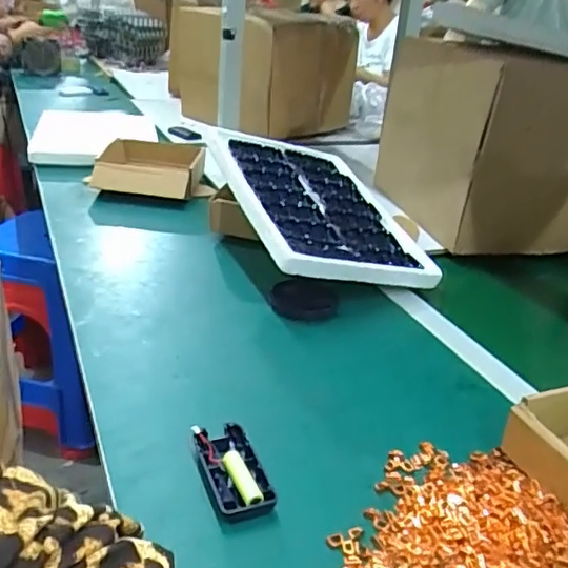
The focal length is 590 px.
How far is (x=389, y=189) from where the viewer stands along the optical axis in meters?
1.119

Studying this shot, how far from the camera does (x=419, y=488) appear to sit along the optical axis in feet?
1.570

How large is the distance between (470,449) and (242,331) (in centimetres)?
26.8

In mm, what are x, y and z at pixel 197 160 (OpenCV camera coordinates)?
(-153, -217, 1046)

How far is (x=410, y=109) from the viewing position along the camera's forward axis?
39.47 inches

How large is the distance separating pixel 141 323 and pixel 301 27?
897 millimetres

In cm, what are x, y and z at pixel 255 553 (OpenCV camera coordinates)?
(-2.1, 19.2, 42.2)

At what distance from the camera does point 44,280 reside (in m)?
1.277

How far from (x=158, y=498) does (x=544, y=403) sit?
0.333 m

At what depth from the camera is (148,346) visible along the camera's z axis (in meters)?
0.624

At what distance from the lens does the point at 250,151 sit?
2.937 ft

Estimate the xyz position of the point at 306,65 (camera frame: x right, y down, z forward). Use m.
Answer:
(0.052, -0.499, 1.358)

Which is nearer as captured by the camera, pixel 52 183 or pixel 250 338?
pixel 250 338

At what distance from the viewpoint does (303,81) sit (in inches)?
54.35

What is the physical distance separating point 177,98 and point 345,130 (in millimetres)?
588

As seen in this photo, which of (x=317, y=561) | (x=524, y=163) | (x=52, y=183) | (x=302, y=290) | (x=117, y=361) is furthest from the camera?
(x=52, y=183)

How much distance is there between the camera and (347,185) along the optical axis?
0.948 m

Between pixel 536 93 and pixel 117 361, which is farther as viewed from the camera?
pixel 536 93

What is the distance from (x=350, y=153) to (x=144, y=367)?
0.990m

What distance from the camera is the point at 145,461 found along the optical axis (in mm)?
484

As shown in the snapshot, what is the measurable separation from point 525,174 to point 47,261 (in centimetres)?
94.0

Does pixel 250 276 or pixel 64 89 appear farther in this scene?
pixel 64 89

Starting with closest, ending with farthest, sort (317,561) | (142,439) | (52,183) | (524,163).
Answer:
(317,561) < (142,439) < (524,163) < (52,183)
